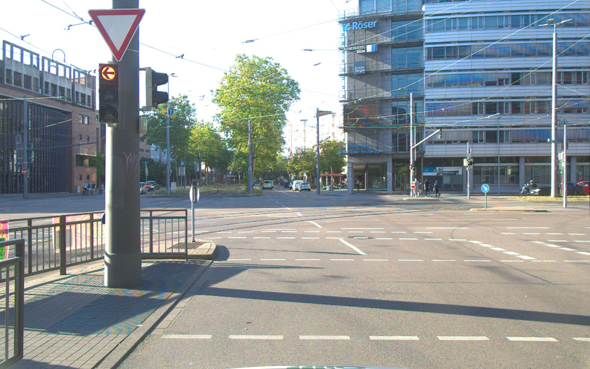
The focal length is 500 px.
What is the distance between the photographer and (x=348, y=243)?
12.8m

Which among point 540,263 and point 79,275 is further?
point 540,263

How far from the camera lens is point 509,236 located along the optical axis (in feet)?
48.1

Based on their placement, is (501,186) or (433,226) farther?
(501,186)

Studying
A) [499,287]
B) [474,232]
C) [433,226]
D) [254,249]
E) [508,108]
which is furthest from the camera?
[508,108]

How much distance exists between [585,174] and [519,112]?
35.4 ft

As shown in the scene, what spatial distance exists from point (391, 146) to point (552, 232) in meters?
47.8

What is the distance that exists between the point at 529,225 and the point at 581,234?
8.58ft

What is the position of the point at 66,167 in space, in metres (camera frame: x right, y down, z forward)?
(-36.91, -2.06, 78.60)

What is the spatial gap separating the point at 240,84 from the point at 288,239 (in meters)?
55.5

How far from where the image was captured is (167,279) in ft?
25.9

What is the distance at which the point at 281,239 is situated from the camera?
13.8m

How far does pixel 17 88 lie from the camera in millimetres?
69730

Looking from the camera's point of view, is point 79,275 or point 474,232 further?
point 474,232

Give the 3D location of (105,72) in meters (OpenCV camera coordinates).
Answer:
(-2.78, -1.49, 7.08)

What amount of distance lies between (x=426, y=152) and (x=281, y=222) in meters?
44.1

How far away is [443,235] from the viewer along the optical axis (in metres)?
14.9

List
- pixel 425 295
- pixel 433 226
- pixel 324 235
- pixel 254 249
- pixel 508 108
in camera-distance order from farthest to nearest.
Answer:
pixel 508 108 > pixel 433 226 > pixel 324 235 > pixel 254 249 > pixel 425 295

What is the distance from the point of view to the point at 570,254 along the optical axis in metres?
11.1

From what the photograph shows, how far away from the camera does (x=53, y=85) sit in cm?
7813

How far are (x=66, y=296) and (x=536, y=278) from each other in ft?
23.7

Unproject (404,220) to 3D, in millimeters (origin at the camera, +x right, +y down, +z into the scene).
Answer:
(4165, 1479, 19703)

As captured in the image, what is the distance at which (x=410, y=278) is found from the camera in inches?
323
